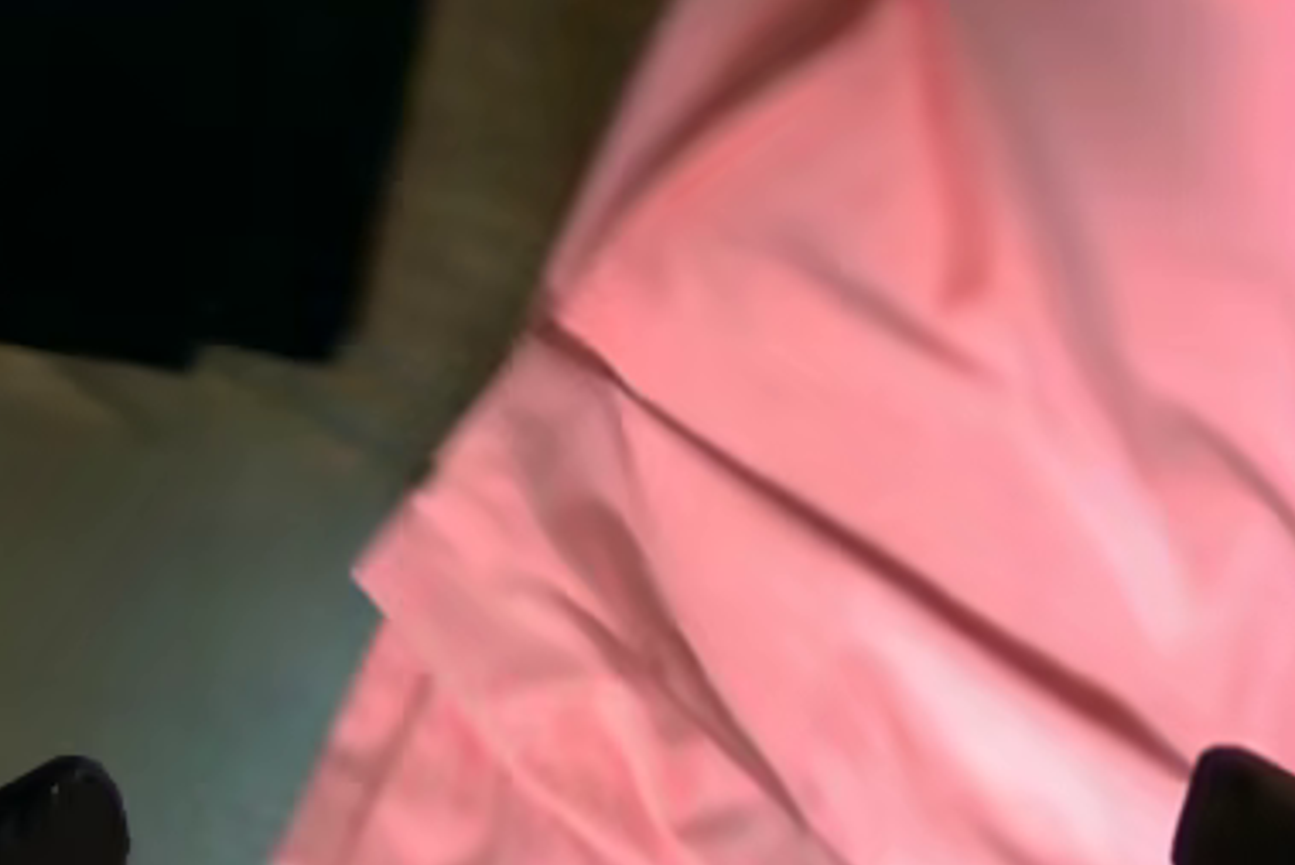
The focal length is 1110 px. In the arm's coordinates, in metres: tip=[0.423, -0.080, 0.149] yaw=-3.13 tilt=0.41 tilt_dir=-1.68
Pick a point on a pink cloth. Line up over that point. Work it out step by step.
Pink cloth: at (1095, 415)
Spot straight below the gripper: (592, 542)
Gap right in the image ≈ 0.113 m
Gap up in the image ≈ 0.028 m
Image right, in the arm's axes = (cos(yaw), sin(yaw)) = (cos(-3.13), sin(-3.13)) = (-1.000, -0.012)
Image up, in the arm's axes = (-sin(yaw), cos(yaw)) = (0.012, -1.000)
Move = gap right × image right + gap up × image up = 0.113 × (-1.000, -0.012) + 0.028 × (0.012, -1.000) = (-0.113, -0.029) m
New position = tip + move = (0.423, -0.080) + (-0.113, -0.029) = (0.310, -0.109) m
Length of the move = √((-0.113)² + (-0.029)²) = 0.117 m
Already lined up (within 0.02 m)? 0.117 ≥ 0.02, so no
